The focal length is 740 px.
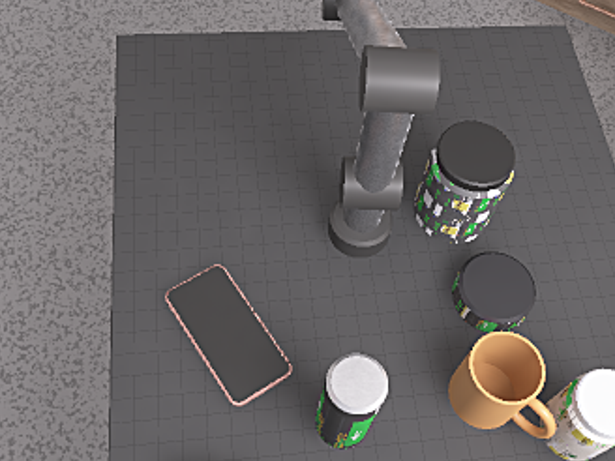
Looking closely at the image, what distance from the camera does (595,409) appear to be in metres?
0.654

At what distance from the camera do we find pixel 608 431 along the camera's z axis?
0.645 m

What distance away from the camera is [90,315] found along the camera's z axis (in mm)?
1442

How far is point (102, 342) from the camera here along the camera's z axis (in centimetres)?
141.7

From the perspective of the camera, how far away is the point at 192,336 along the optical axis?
2.503ft

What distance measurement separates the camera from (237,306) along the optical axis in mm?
782

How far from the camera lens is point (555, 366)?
0.779 meters
